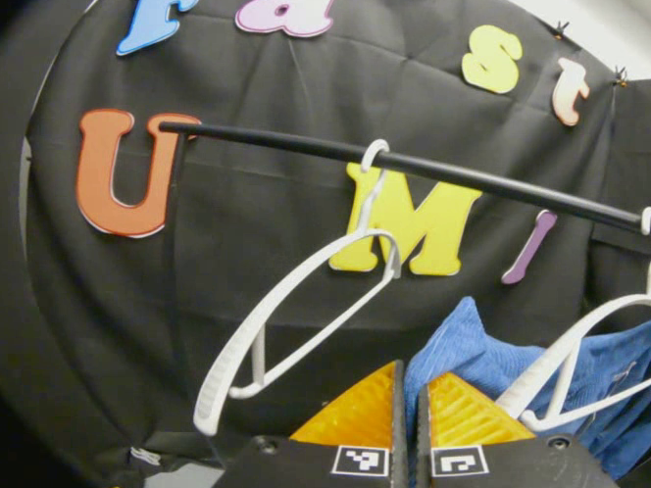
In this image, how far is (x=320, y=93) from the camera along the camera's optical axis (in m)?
0.570

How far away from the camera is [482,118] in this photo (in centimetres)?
63.9

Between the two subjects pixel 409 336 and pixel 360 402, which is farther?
pixel 409 336

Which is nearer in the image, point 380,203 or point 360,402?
point 360,402

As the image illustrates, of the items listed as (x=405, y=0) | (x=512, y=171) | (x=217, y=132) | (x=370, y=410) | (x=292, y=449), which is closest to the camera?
(x=292, y=449)

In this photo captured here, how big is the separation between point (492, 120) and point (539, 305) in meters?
0.658

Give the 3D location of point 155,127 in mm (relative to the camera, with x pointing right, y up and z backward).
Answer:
(-365, 249, -533)

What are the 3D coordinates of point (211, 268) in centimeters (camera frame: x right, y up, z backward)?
(-24.2, -5.9, -62.7)

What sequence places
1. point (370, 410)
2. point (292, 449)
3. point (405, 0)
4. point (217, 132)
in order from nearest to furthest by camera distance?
point (292, 449) → point (370, 410) → point (217, 132) → point (405, 0)

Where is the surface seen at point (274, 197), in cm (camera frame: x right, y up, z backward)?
(-10.5, 10.2, -61.3)

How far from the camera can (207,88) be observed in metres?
0.531

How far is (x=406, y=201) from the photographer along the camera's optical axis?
65.4 cm

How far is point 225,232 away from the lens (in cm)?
61.2

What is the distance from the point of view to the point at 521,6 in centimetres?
51.8

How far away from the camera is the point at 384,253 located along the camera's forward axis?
0.682 meters

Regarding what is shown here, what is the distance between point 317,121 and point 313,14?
282 millimetres

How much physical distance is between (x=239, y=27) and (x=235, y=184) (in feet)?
1.240

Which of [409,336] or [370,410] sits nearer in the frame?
[370,410]

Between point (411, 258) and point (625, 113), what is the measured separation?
100.3 cm

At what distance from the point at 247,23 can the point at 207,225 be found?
18.85 inches

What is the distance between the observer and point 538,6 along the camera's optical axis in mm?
522

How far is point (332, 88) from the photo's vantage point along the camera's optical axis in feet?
1.866

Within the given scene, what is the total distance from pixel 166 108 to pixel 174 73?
85mm
